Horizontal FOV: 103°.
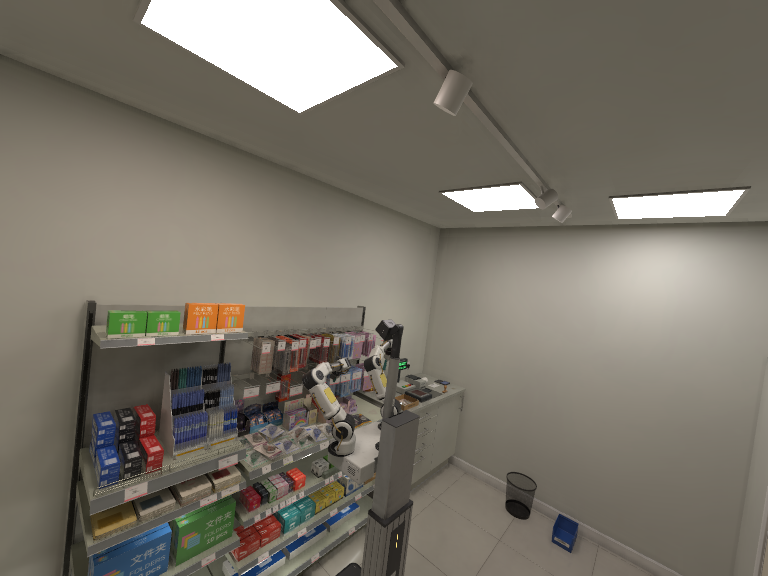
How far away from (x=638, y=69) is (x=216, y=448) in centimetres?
230.3

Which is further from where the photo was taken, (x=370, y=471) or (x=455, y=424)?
(x=455, y=424)

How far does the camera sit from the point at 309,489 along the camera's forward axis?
1.932 metres

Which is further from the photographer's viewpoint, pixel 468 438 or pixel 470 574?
pixel 468 438

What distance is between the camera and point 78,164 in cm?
141.3

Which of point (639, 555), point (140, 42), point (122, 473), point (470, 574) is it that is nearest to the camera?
point (140, 42)

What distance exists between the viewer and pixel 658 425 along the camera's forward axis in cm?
238.1

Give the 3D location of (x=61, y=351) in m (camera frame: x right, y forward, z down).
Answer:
(-1.515, 1.438, 0.298)

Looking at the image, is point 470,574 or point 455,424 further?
point 455,424

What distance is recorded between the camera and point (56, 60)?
1217mm

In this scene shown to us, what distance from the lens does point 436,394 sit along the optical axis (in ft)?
10.135

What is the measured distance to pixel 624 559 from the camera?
2.450 meters

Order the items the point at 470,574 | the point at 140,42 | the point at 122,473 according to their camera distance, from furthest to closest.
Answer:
the point at 470,574
the point at 122,473
the point at 140,42

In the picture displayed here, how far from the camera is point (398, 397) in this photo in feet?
9.237

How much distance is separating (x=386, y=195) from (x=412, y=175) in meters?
0.587

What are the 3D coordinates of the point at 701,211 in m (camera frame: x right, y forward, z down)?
(2.084, 2.010, -0.502)

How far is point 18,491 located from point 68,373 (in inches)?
21.16

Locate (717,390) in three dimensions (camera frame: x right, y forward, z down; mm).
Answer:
(2385, 2190, 733)

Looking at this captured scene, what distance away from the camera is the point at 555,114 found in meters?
1.175

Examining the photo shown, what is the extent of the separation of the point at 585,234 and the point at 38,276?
3.668 m

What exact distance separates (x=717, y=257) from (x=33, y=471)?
4260 millimetres

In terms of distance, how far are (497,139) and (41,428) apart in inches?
97.32

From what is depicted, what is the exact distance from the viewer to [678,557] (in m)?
2.269
